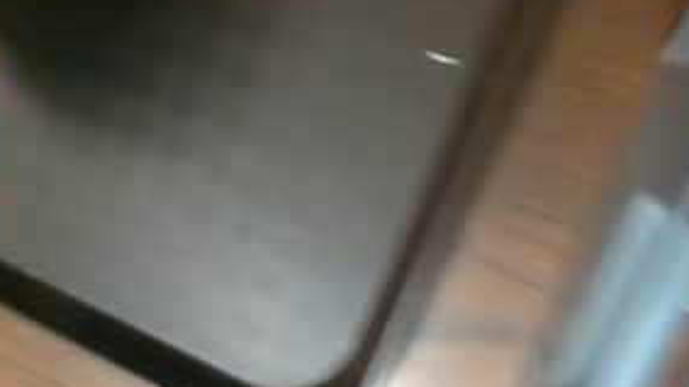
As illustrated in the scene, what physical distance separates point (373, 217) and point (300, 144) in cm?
3.7

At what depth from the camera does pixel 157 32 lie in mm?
290

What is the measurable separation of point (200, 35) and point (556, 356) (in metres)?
0.164

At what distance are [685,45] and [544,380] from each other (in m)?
0.098

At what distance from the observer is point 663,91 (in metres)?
0.236

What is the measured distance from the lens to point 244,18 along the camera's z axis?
0.282 metres

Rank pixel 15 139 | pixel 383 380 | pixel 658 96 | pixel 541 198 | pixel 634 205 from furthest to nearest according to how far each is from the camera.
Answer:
pixel 15 139 → pixel 383 380 → pixel 541 198 → pixel 658 96 → pixel 634 205

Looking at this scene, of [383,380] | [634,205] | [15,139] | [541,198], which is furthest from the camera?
[15,139]

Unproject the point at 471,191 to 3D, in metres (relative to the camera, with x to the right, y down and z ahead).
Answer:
(0.041, 0.000, 0.269)

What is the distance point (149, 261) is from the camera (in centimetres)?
30.5

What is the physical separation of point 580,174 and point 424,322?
7.2cm

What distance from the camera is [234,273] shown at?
0.296m

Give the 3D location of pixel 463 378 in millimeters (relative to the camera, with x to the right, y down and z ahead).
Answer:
(41, 66, 284)

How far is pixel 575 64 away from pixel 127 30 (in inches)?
6.19

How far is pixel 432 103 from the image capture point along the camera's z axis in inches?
10.65

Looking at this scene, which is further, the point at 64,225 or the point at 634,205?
the point at 64,225

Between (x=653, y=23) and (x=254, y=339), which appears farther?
(x=254, y=339)

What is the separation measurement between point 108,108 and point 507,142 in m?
0.148

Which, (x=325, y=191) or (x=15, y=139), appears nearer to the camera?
(x=325, y=191)

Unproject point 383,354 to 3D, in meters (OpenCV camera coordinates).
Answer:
(0.013, 0.055, 0.273)

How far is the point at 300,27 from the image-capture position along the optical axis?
277 mm

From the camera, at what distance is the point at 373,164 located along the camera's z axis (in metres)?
0.278

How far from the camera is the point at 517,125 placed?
267 mm
